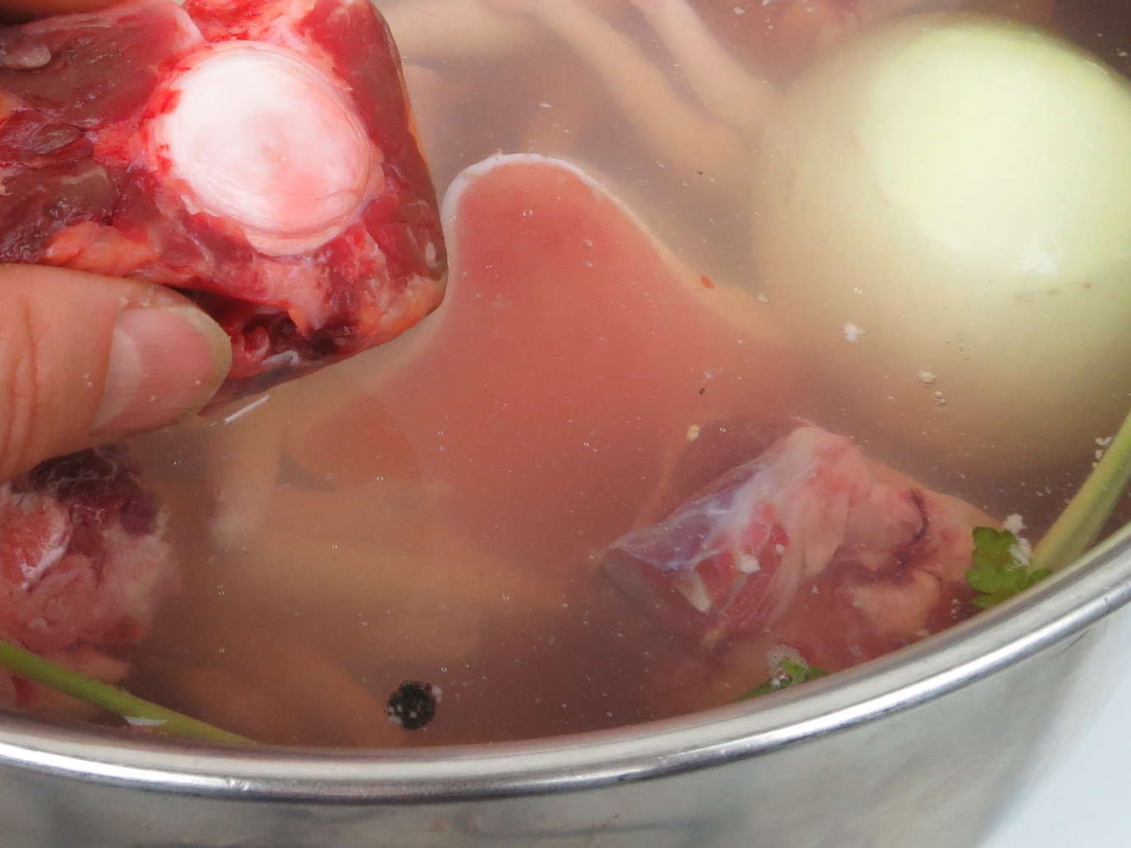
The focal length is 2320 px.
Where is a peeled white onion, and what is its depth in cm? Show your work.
Position in the image: (974, 240)
Opposite edges: (902, 23), (1049, 466)
Span in the image = sqrt((1049 - 902)^2 + (466 - 23)^2) = 467 px
True span ≈ 7.8 cm
Depth = focal length * true span / span in the image = 2320 * 7.8 / 467 = 38.7 cm
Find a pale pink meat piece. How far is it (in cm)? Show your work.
Position in the image: (553, 372)
Opposite edges: (344, 481), (691, 272)
Span in the image = sqrt((691 - 344)^2 + (481 - 272)^2) = 405 px
True span ≈ 6.5 cm
Depth = focal length * true span / span in the image = 2320 * 6.5 / 405 = 37.2 cm
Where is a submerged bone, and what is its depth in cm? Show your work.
Position in the image: (806, 554)
Opposite edges: (605, 558), (969, 550)
Span in the image = sqrt((969 - 605)^2 + (558 - 550)^2) = 364 px
True span ≈ 5.4 cm
Depth = focal length * true span / span in the image = 2320 * 5.4 / 364 = 34.4 cm
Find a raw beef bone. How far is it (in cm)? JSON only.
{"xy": [210, 165], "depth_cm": 33.3}
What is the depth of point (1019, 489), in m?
0.363
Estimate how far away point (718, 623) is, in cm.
34.1
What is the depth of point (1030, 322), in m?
0.379
